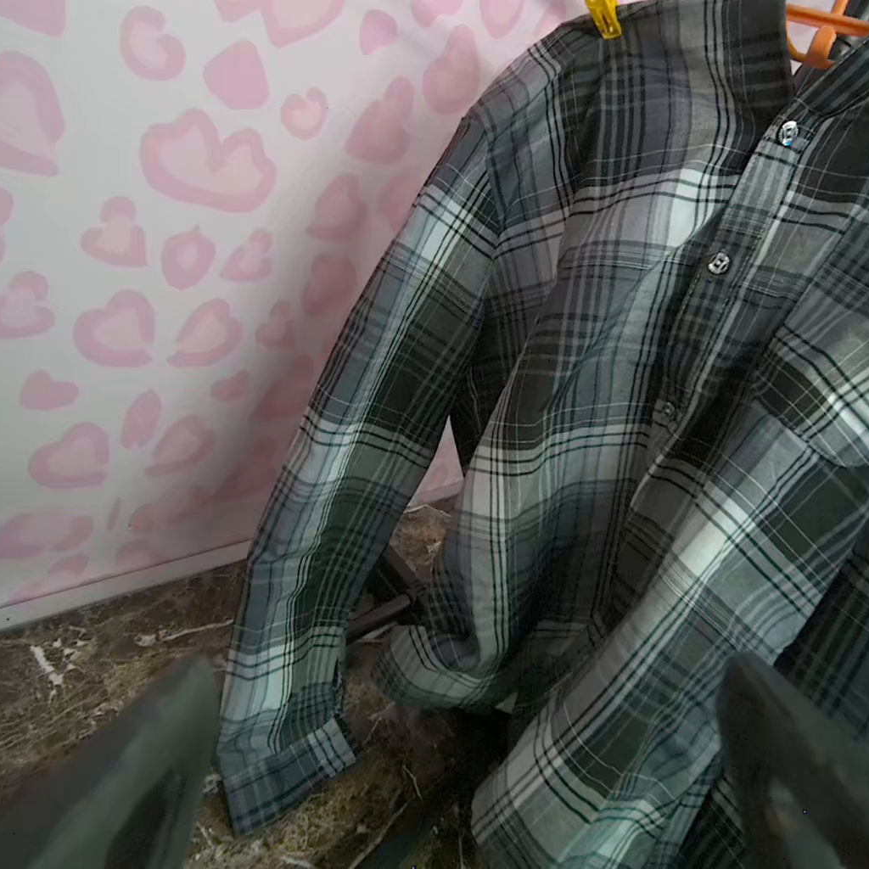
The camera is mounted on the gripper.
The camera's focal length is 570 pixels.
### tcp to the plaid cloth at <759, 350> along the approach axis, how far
around 21.2 centimetres

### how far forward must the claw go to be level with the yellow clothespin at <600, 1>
around 33.0 centimetres

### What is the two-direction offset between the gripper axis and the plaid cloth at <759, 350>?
right: 15.8 centimetres / down: 4.7 centimetres

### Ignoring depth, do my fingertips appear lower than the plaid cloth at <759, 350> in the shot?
yep

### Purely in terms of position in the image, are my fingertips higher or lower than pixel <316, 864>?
higher

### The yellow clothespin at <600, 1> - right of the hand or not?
yep

